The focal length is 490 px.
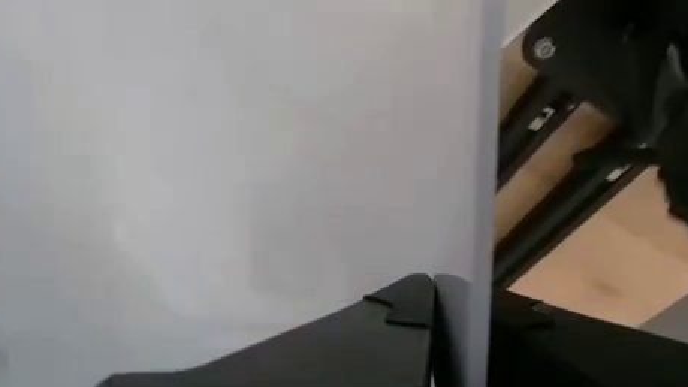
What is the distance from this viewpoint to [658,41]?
19.1 cm

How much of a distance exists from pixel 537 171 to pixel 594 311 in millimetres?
119

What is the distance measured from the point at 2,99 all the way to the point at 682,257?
35.1 centimetres

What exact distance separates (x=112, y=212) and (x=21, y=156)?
3.8cm

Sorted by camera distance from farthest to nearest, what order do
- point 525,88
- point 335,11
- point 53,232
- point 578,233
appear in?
point 578,233, point 525,88, point 53,232, point 335,11

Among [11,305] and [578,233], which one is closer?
[11,305]

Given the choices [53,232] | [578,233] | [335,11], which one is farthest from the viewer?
[578,233]

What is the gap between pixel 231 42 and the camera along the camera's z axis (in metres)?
0.17

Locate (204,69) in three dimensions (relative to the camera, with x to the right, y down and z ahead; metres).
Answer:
(-0.048, -0.043, 0.174)

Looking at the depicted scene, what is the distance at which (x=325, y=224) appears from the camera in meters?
0.18

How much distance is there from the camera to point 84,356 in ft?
0.65

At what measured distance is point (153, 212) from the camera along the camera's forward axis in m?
0.19

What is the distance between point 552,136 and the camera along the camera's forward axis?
0.25 meters

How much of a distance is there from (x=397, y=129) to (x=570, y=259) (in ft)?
0.61

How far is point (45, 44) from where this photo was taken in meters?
0.18

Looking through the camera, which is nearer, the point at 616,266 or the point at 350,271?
the point at 350,271

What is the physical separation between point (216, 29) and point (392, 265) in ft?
0.34

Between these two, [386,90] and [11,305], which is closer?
[386,90]

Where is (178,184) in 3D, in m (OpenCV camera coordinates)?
(-0.060, -0.003, 0.184)

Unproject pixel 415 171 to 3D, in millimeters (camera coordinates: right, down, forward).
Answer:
(26, -8, 175)

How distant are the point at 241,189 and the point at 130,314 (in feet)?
0.22

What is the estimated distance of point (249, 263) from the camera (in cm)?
18.6

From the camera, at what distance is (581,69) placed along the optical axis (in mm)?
214
